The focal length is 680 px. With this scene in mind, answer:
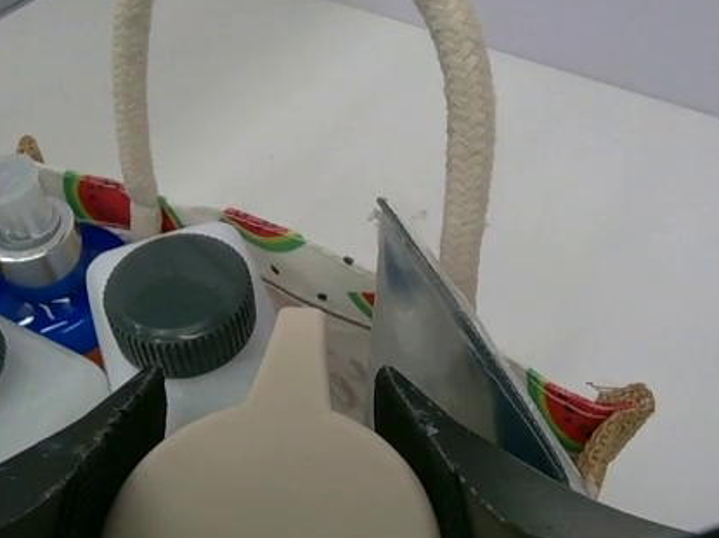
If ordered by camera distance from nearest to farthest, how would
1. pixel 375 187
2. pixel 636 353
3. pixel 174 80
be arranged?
pixel 636 353 → pixel 375 187 → pixel 174 80

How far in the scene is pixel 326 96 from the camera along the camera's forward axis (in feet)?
1.689

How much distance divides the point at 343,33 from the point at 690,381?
38.2 centimetres

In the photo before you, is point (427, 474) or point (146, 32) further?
point (146, 32)

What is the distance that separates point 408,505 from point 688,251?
372mm

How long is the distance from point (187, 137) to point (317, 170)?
10.1 centimetres

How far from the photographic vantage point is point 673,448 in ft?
1.072

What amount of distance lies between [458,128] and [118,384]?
0.098m

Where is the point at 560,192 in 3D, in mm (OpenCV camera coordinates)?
(126, -48, 445)

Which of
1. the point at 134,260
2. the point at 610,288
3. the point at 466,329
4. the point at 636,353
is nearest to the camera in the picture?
the point at 466,329

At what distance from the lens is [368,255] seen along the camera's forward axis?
15.95 inches

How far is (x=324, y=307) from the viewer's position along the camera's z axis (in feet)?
0.677

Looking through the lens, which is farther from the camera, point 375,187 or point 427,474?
point 375,187

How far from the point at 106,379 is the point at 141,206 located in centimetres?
7.0

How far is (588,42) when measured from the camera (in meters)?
0.514

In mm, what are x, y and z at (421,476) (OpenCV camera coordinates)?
(10, 33, 109)

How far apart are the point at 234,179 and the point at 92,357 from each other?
27.3cm

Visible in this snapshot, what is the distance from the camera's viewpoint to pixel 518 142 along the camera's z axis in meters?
0.479

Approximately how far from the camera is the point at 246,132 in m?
0.485

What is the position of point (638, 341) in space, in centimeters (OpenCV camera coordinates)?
(14.4, 3.8, 36.8)

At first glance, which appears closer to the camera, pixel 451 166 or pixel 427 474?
pixel 427 474

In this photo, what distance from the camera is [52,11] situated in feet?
2.003

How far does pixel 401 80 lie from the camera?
1.734ft
